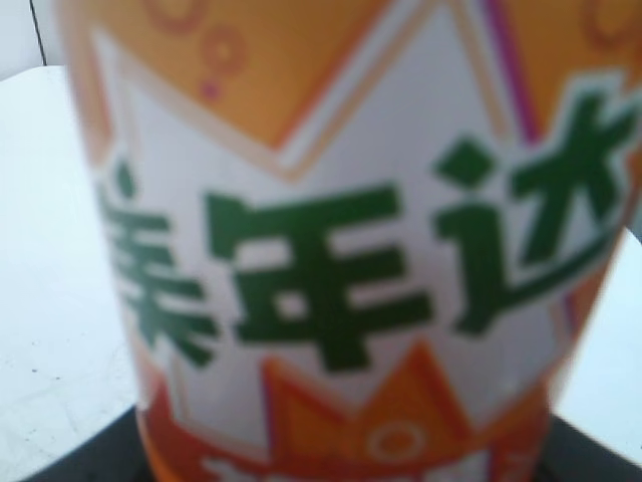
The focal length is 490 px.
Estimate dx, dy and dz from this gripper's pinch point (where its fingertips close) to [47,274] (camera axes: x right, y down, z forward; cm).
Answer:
(-13.7, -1.1, 12.5)

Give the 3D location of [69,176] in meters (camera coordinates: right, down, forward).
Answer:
(-0.173, -0.033, 0.342)

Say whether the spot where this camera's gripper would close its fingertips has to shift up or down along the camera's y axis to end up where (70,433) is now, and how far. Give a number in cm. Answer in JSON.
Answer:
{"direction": "down", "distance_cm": 3.6}

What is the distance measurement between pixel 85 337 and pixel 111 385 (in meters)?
0.032

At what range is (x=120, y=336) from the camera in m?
0.212

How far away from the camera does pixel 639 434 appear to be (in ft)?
0.568

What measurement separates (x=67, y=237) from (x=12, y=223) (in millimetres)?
39

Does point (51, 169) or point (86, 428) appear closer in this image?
point (86, 428)

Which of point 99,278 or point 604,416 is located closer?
point 604,416

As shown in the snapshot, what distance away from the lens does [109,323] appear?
21.8cm

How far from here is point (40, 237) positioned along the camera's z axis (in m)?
0.274

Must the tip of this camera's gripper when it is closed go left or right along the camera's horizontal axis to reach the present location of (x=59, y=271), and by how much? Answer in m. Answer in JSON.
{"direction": "left", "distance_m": 0.133}

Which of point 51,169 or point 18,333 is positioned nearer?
point 18,333

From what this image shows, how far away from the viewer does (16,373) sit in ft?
0.627

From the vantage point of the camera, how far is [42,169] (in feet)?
1.144

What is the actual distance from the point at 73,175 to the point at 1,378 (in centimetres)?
18.7

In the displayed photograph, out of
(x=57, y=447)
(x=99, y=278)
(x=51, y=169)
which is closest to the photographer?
(x=57, y=447)

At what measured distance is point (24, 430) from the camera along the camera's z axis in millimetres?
169

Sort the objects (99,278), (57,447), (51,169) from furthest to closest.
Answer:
(51,169) → (99,278) → (57,447)

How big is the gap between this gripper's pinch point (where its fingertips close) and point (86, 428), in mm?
105

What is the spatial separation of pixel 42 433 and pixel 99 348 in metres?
0.041

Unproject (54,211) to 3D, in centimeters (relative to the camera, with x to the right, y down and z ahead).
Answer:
(-16.0, -0.8, 30.0)

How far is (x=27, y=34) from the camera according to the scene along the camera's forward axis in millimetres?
597

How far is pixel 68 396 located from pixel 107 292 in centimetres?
6.2

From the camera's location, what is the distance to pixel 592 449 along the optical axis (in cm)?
7.3

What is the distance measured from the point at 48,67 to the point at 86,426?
528 mm

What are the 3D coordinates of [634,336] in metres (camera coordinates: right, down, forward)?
(0.136, 0.049, 0.217)
